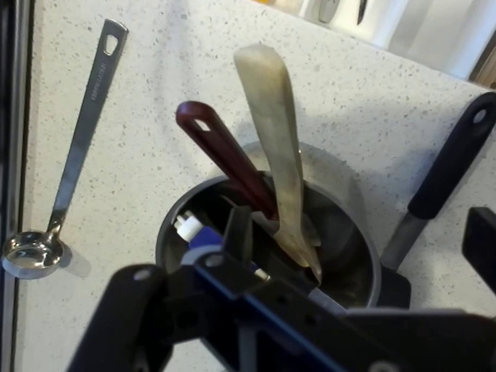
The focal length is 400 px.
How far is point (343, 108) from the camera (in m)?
0.35
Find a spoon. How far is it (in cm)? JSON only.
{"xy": [34, 249], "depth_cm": 43.3}
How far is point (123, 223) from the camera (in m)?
0.44
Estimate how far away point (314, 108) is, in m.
0.35
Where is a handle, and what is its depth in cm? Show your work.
Position in the image: (474, 127)
Edge pixels: (418, 217), (495, 93)
Size in the image = √((495 − 418)² + (217 − 93)²) = 146 px
Real size ≈ 12.4 cm
Distance from the camera = focal length × real size / size in the image = 400 × 12.4 / 146 = 34.0 cm
